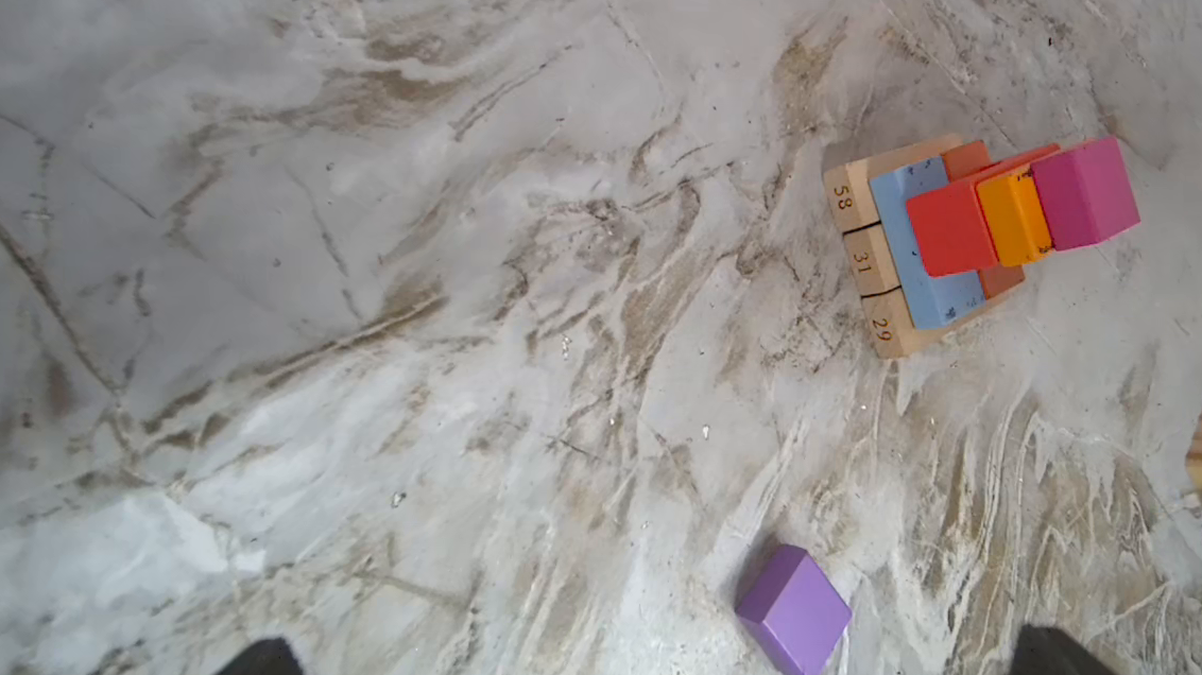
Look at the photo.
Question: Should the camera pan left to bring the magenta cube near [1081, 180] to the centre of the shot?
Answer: no

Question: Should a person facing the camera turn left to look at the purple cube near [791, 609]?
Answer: yes

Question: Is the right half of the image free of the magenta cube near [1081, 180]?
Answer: no

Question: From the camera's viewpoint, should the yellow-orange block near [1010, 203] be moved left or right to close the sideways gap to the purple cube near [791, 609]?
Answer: left

